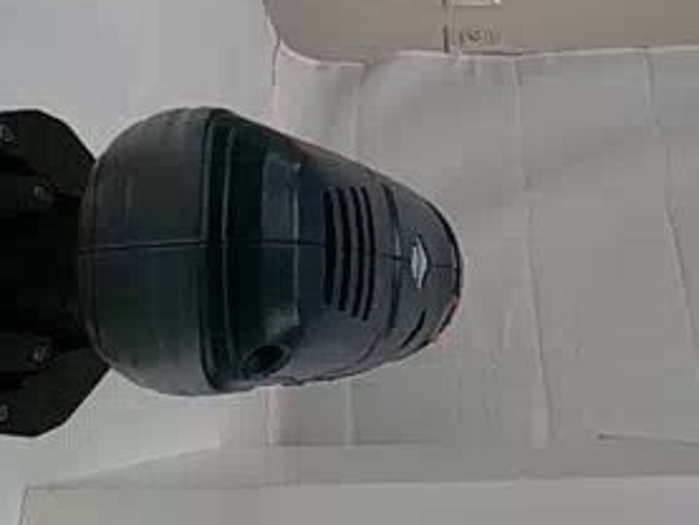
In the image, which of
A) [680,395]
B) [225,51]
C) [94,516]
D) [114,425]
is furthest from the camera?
[680,395]

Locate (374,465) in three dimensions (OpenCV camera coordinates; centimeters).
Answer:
(1.4, 11.4, 30.2)

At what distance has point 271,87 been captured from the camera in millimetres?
910

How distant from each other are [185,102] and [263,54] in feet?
1.380

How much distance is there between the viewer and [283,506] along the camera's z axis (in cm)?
23.1

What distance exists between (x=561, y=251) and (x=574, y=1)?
0.472m

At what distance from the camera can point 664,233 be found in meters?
0.860

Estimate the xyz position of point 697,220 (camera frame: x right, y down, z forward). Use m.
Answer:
(0.555, -0.066, 0.862)

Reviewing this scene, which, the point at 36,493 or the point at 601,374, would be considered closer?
the point at 36,493

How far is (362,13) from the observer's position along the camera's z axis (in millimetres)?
994

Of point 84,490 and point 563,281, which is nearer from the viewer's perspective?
point 84,490

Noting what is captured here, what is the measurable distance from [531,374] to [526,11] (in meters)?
0.647

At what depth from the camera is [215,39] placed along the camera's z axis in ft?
1.974

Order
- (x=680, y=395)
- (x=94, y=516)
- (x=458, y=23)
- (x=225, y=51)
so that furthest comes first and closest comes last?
(x=458, y=23) > (x=680, y=395) > (x=225, y=51) > (x=94, y=516)

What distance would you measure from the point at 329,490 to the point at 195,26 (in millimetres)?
465

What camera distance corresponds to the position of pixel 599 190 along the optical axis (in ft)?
2.907

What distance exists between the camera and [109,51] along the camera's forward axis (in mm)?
349

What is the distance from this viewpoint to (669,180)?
0.884 meters

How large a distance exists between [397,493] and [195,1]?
500mm

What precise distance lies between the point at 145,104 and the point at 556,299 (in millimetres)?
666

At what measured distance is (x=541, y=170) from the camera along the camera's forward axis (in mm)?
901

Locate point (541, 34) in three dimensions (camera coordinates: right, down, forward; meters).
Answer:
(0.341, -0.406, 0.971)

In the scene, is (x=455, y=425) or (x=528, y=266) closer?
(x=455, y=425)
